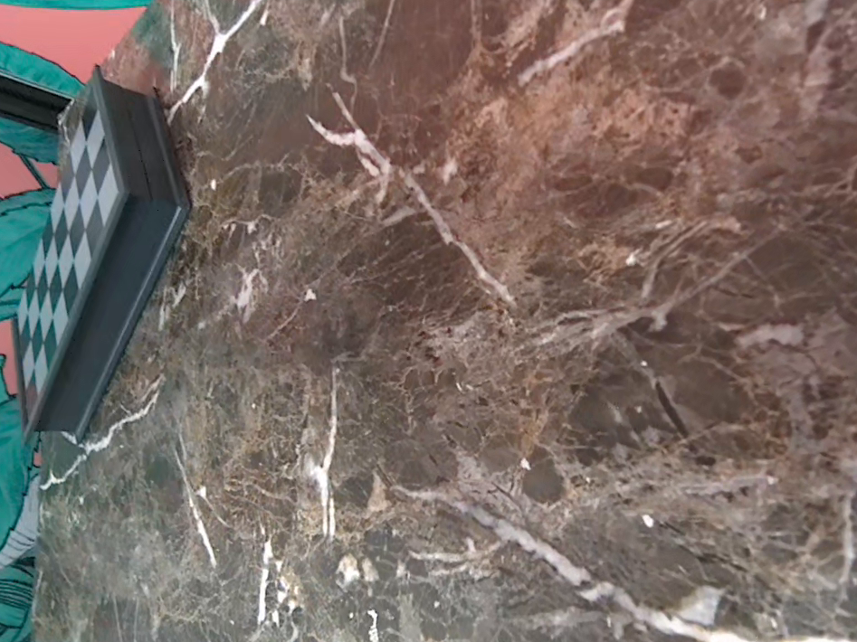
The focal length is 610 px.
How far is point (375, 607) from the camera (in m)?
0.248
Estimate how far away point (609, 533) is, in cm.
18.1
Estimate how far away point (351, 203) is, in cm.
27.7
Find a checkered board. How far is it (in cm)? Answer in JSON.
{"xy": [118, 210], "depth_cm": 37.4}
